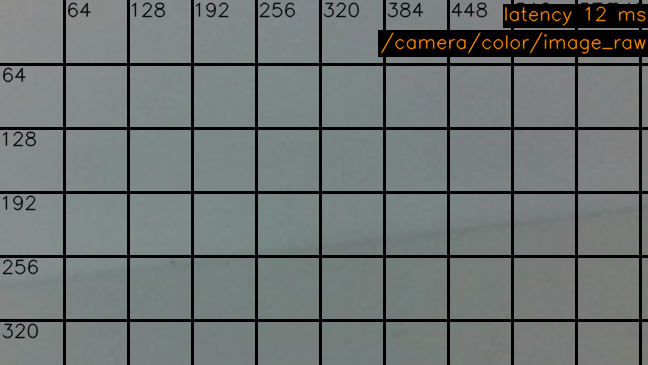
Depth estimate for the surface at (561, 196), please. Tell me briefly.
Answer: 0.661 meters or so.
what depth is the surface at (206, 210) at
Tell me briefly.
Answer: Approximately 0.636 meters.
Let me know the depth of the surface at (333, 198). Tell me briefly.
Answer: 0.642 meters from the camera.
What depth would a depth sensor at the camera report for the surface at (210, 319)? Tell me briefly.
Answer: Somewhere near 0.576 meters.
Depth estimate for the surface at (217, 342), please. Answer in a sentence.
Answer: That's 0.550 meters.
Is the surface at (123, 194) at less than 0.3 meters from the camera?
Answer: no
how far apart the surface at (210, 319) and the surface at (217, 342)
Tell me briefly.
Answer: 0.029 meters or so.
